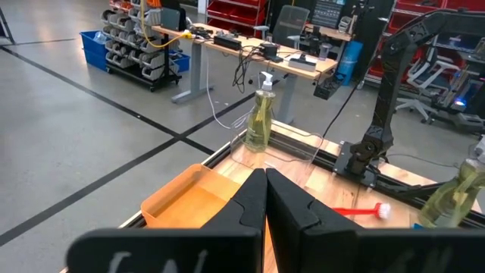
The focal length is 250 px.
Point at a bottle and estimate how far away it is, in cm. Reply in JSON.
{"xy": [258, 132], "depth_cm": 74.4}
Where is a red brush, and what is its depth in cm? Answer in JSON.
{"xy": [381, 211], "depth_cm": 61.9}
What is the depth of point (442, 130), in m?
3.312
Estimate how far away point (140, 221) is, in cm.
51.8
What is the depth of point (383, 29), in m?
3.785
